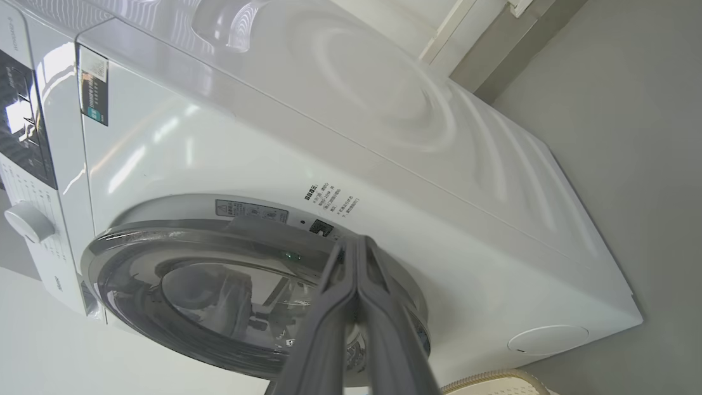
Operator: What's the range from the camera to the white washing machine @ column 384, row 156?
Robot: 32.0 cm.
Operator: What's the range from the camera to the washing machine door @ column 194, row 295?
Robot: 46.6 cm.
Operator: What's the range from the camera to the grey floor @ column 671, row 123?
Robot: 47.8 cm.
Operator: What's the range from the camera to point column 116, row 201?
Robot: 32.0 cm.
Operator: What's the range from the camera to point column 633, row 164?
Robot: 50.9 cm.
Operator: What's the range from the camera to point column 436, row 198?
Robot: 32.1 cm.
